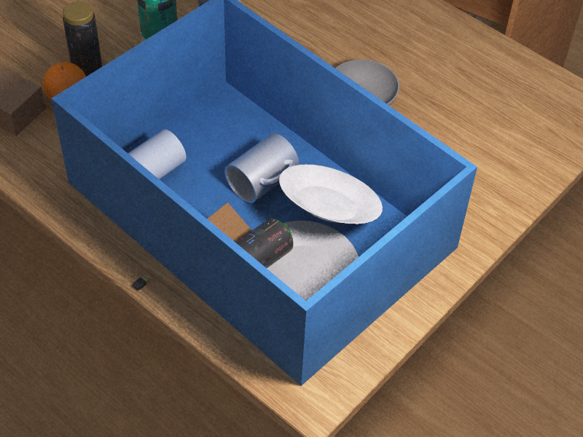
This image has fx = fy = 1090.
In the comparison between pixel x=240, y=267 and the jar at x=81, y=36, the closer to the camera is pixel x=240, y=267.
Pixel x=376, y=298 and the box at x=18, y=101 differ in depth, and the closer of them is pixel x=376, y=298.
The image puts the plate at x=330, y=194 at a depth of 6.4 feet.
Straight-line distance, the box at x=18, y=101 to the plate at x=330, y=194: 2.0 feet.
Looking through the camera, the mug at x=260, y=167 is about 6.4 feet away.
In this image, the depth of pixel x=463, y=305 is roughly 9.2 feet.
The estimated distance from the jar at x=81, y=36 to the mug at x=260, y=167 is 1.5 feet.
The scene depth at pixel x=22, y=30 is 7.4 feet.
